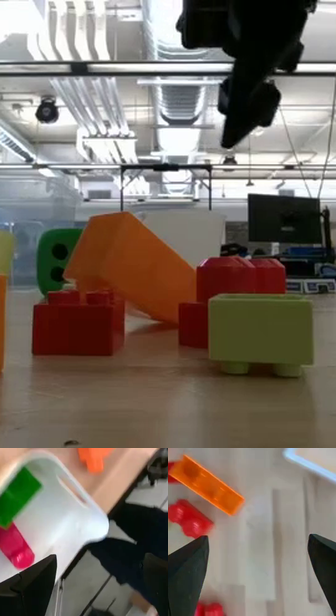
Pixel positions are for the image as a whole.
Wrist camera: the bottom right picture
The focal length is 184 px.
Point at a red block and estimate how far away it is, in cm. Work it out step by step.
Pixel: (187, 519)
Edge pixels: (170, 504), (205, 534)
Size in pixels = √((205 - 170)² + (534 - 504)²) = 46 px
True size ≈ 6.2 cm
Depth = focal length · true size / size in pixels = 184 · 6.2 / 46 = 24.8 cm
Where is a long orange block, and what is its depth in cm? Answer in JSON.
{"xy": [207, 484], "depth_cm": 23.8}
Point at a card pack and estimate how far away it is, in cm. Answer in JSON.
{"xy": [332, 450], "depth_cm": 21.9}
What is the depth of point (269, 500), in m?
0.256
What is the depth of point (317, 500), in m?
0.241
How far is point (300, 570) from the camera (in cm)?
24.5
